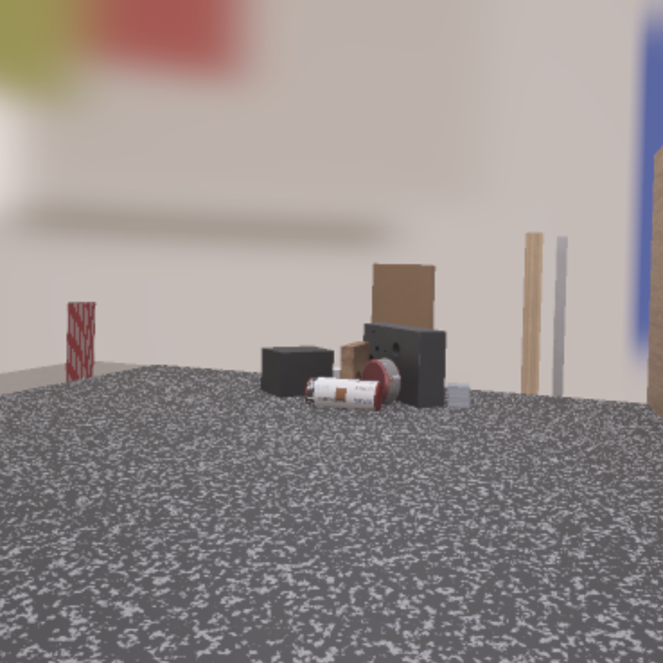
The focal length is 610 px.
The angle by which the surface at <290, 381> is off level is 90 degrees.
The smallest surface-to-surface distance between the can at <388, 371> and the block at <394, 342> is 24 mm.
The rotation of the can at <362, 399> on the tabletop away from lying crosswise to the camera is 18 degrees.
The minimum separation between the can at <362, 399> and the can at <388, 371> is 10 mm.
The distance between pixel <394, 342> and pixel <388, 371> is 92 mm.
